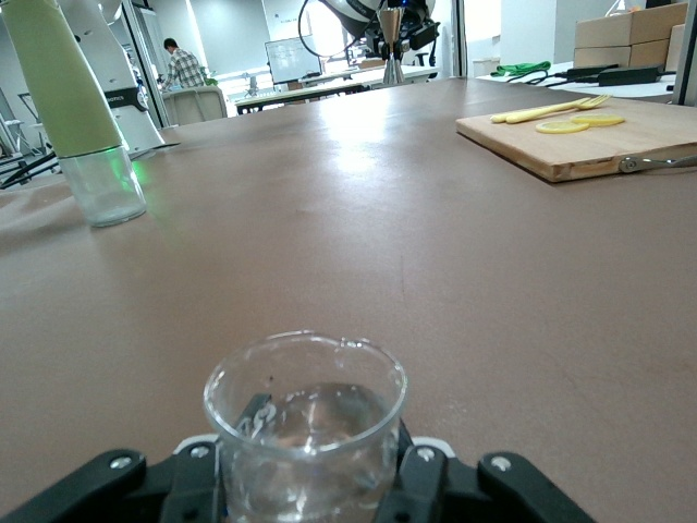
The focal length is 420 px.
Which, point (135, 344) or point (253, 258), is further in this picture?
point (253, 258)

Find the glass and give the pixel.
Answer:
(306, 425)

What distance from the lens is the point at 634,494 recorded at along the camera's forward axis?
0.126 metres

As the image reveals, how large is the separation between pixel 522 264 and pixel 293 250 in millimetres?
172

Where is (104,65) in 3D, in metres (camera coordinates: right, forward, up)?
(-0.548, 0.925, 0.438)

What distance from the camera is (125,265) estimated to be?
14.52 inches

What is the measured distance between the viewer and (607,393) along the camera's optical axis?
6.36 inches

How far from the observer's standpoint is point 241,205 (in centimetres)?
48.3

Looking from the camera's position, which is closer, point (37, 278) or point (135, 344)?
point (135, 344)

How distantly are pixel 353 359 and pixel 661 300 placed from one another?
0.157 m

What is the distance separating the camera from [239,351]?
219 millimetres

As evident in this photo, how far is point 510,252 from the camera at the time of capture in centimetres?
27.9

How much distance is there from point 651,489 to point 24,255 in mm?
543

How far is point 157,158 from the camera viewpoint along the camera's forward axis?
0.933m

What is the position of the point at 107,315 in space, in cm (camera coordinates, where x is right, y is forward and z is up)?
(-16.8, 28.8, -3.6)

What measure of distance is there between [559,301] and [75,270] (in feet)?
1.282

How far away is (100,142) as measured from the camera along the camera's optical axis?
1.530 ft

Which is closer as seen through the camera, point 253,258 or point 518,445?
point 518,445
